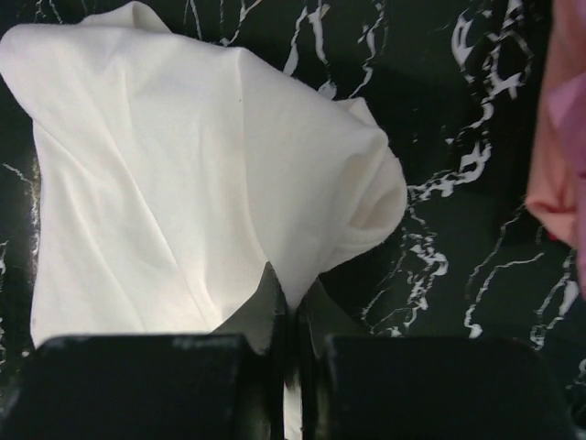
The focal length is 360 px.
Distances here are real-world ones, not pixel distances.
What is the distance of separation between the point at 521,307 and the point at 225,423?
0.289m

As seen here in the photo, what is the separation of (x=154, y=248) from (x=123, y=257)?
0.086 ft

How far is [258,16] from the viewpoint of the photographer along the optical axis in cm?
21.1

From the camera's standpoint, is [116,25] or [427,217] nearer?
[116,25]

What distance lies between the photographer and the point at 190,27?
0.698 ft

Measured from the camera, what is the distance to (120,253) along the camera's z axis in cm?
21.6

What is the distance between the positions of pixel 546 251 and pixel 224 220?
22.7 cm

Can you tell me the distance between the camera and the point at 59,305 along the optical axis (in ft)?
0.797

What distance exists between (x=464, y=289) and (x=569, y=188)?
9.3 centimetres

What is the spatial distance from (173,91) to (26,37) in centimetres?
9.2

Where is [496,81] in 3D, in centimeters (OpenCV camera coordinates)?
(12.4, -8.9, 22.0)

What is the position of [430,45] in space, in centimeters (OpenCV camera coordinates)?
(8.1, -10.8, 21.5)

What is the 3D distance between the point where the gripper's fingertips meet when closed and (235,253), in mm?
29

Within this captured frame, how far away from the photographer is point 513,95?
0.222 m

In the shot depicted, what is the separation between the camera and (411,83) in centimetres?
22.1

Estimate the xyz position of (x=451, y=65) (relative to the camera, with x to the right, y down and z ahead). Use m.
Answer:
(0.095, -0.097, 0.218)

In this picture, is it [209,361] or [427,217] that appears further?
[427,217]

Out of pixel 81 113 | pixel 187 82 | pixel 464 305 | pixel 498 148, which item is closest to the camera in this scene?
pixel 187 82

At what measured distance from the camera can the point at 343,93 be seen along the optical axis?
0.223m

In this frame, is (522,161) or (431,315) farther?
(431,315)

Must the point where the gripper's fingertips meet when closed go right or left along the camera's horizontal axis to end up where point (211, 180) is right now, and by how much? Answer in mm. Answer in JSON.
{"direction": "left", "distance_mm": 36}

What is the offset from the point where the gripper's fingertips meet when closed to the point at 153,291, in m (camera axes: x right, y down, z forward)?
(-0.084, 0.021, 0.064)

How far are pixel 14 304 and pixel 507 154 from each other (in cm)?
36.4

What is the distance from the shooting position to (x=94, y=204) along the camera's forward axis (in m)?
0.212

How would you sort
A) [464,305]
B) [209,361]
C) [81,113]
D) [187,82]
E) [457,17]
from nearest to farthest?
[209,361]
[187,82]
[81,113]
[457,17]
[464,305]

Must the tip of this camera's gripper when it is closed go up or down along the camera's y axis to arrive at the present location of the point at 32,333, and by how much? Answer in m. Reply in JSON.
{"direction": "down", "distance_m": 0.060}

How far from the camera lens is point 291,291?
0.108 metres
